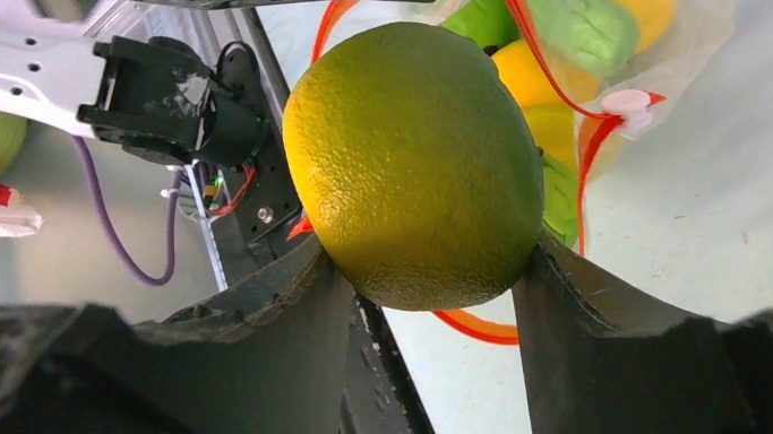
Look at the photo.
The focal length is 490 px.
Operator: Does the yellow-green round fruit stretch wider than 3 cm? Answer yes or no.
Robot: yes
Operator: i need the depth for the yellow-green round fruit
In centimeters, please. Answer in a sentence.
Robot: The yellow-green round fruit is at a depth of 9.7 cm.
